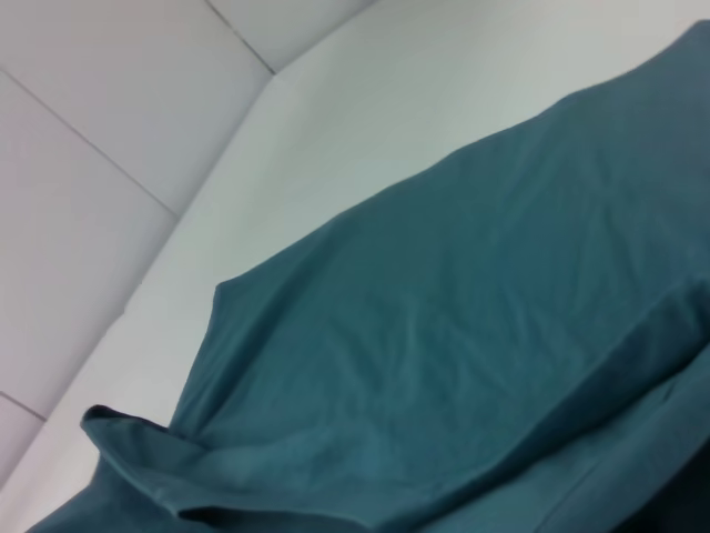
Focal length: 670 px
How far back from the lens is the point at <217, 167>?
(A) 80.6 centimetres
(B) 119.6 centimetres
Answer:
B
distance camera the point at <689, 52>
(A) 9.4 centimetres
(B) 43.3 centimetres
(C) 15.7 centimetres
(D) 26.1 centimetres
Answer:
B
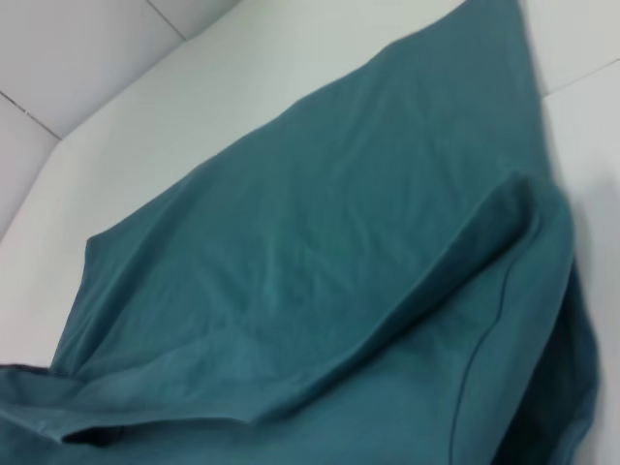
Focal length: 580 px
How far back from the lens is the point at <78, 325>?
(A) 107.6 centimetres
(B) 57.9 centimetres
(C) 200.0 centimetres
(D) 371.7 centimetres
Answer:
B
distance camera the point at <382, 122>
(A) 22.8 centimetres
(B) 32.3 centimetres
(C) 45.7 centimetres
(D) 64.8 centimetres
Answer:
C
